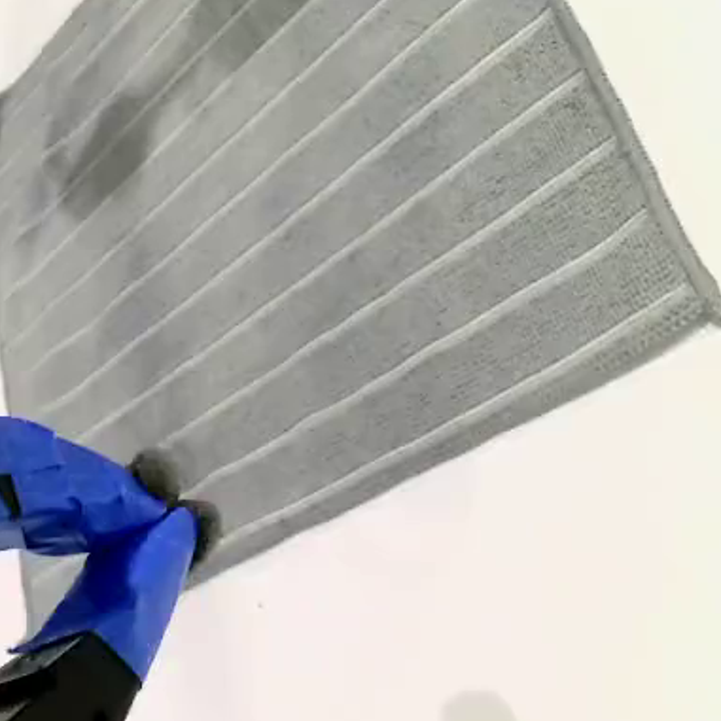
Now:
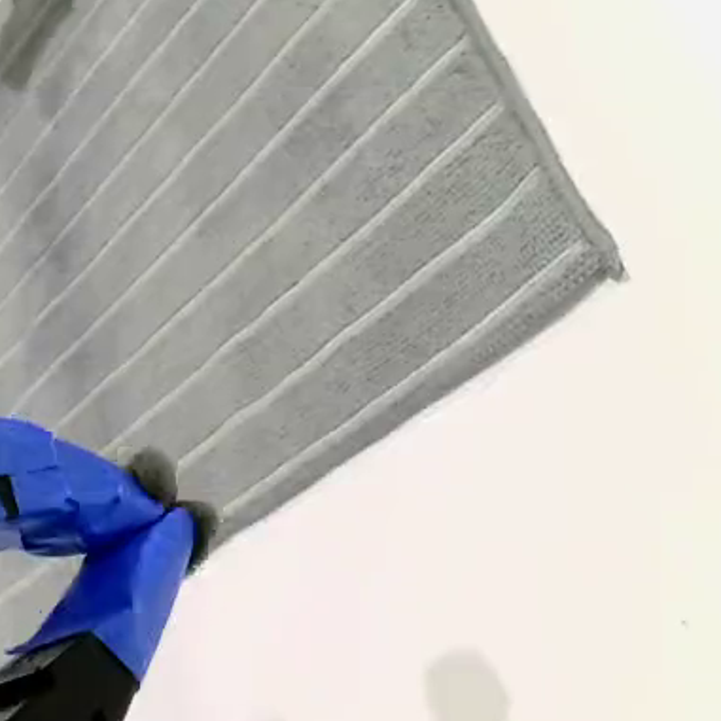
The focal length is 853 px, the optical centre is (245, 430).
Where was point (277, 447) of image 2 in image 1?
[351, 453]
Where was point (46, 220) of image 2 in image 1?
[130, 205]
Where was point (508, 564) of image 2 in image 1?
[578, 591]
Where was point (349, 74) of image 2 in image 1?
[456, 95]
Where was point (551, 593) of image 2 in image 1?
[620, 623]
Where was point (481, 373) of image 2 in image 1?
[567, 403]
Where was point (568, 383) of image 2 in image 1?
[656, 422]
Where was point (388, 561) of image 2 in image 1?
[456, 574]
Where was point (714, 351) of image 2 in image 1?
out of view
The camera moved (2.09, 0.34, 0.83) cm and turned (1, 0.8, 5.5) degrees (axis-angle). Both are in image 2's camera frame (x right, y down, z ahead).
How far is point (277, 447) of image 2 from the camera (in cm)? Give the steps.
Same point in image 1: (351, 453)
Lens distortion: small
Without the rotation = (351, 453) rotated by (-1, -0.8, -5.5) degrees = (341, 458)
Shift in x = 341 - 277 = 64 px
Pixels from centre = 341 - 245 = 96 px
Depth = (focal length × move right - pixels from centre × move ahead) / shift = (853 × 2.09 - 96 × 0.83) / 64 = (1782.77 - 79.68) / 64 = 1703.09 / 64 = 26.6 cm
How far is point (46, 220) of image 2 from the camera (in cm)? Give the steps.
Same point in image 1: (130, 205)
Lens distortion: small
Without the rotation = (130, 205) rotated by (-1, -0.8, -5.5) degrees = (98, 233)
Shift in x = 98 - 46 = 52 px
Pixels from centre = 98 - 245 = -147 px
Depth = (focal length × move right - pixels from centre × move ahead) / shift = (853 × 2.09 - (-147) × 0.83) / 52 = (1782.77 - (-122.01)) / 52 = 1904.78 / 52 = 36.6 cm
